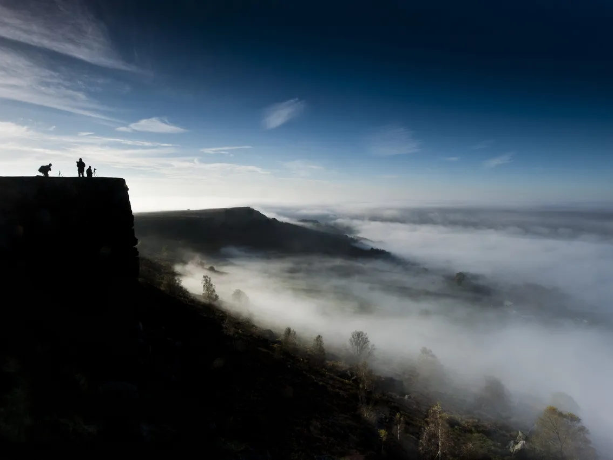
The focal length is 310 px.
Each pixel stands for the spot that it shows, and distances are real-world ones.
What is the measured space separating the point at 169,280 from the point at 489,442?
70.4 m

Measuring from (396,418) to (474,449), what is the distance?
16129 millimetres

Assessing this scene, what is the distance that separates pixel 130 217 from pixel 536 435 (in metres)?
86.1

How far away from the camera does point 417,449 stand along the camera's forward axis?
45153 mm

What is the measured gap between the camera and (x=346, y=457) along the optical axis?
34.8m

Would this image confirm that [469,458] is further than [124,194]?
Yes

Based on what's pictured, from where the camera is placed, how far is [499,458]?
5562 cm

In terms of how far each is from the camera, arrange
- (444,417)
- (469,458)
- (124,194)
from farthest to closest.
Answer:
(444,417) > (469,458) > (124,194)

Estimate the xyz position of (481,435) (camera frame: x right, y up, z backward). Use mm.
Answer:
(36791, -43609, -66443)

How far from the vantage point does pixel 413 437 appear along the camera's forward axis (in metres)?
49.1

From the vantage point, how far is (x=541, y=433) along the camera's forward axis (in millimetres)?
63496

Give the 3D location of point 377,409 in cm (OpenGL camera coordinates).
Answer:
(1214, -3097, -5353)

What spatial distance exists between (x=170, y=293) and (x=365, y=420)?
37.8 m

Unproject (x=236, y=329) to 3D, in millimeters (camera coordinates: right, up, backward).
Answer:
(-13400, -19014, -58465)

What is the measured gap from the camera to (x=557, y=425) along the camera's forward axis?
63864 mm

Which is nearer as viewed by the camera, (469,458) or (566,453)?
(469,458)

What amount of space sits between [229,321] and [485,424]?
69928 mm

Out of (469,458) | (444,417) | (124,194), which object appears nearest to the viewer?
(124,194)

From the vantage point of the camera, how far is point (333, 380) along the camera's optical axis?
61.6 meters

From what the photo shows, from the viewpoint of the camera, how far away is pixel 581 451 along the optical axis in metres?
67.4

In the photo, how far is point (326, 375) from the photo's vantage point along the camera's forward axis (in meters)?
62.8

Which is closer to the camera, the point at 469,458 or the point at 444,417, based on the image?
the point at 469,458

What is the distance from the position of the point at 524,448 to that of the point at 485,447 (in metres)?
6.51
